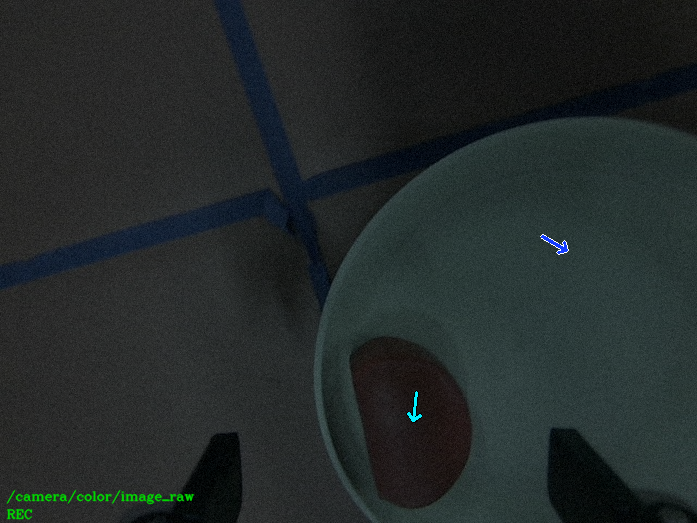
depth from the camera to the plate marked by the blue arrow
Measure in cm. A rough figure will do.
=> 21 cm or so.
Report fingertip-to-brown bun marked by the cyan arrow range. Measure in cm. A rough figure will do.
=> Roughly 2 cm.
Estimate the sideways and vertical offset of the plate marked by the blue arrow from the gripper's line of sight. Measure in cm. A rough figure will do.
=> Just 8 cm right and 6 cm up.
